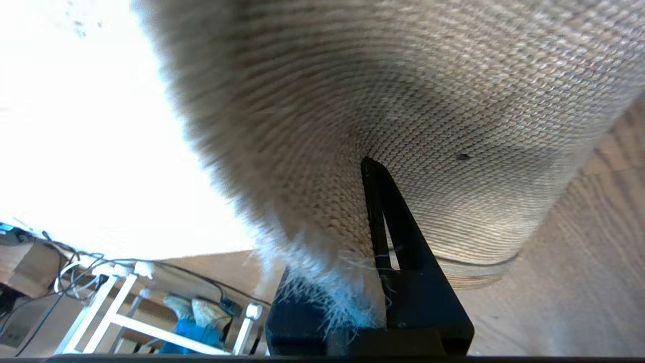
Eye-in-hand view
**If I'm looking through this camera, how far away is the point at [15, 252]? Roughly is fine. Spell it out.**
one thousand forty-three millimetres

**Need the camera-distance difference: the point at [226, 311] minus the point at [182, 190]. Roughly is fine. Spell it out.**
eight hundred millimetres

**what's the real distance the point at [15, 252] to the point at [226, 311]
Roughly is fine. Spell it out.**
six hundred ninety-six millimetres

